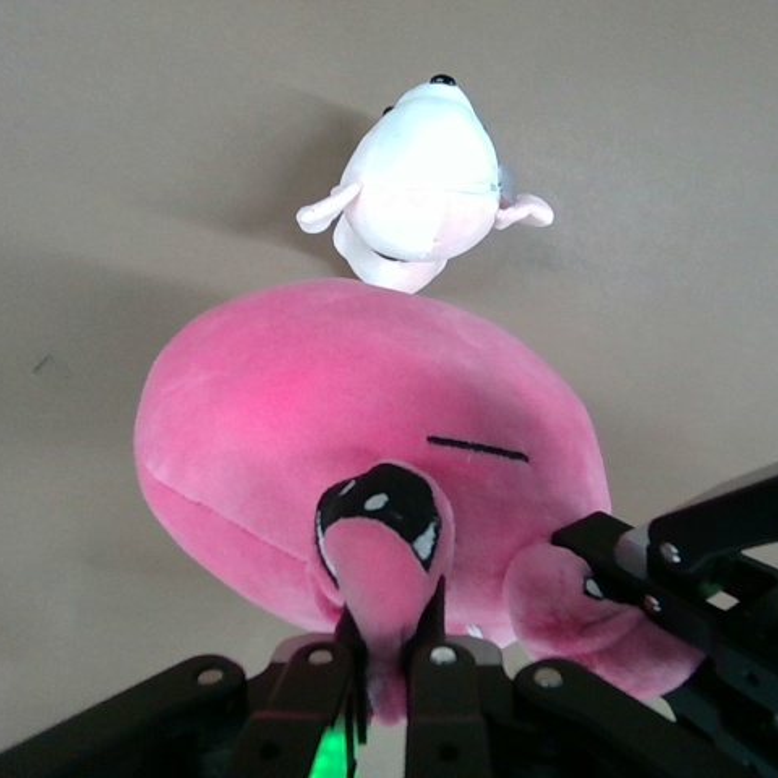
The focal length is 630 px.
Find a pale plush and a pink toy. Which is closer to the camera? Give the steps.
Pale plush: pixel (418, 195), depth: about 37.1 cm
Pink toy: pixel (350, 441), depth: about 18.0 cm
Depths: 18.0 < 37.1
Closer: pink toy
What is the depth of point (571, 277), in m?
0.583
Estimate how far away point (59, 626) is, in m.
0.563
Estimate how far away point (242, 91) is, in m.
0.479
